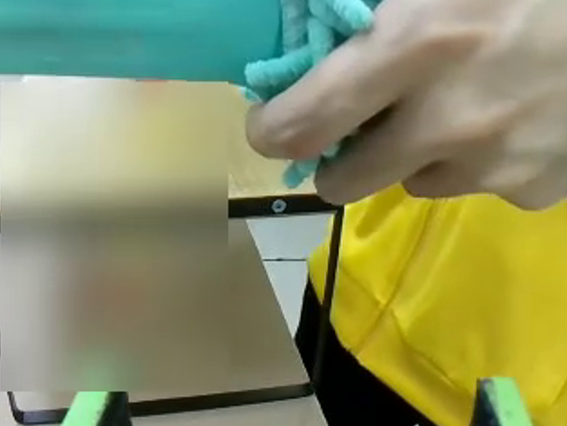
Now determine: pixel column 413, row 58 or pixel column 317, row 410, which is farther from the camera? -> Given pixel column 413, row 58 and pixel column 317, row 410, the farther one from the lens is pixel column 317, row 410.
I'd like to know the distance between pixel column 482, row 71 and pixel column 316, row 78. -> Going straight from pixel column 482, row 71 to pixel column 316, row 78 covers 43 mm.
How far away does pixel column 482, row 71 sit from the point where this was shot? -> Relative to the camera, pixel column 482, row 71 sits at a depth of 160 mm.
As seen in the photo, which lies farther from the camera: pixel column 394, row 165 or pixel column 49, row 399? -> Given pixel column 394, row 165 and pixel column 49, row 399, the farther one from the lens is pixel column 49, row 399.
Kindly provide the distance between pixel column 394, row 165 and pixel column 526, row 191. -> The 3D distance between pixel column 394, row 165 and pixel column 526, row 191 comes to 39 mm.
